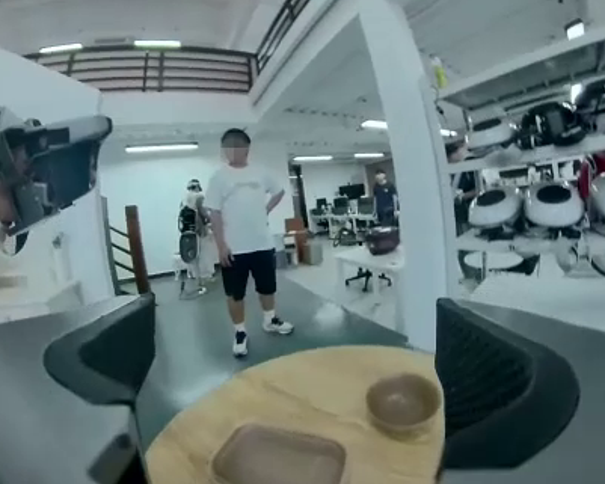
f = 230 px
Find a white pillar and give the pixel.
x=417, y=189

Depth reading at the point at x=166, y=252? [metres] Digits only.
4.01

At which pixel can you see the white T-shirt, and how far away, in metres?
x=240, y=226, 1.64m

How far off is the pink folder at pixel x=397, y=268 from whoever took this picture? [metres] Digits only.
pink folder not visible

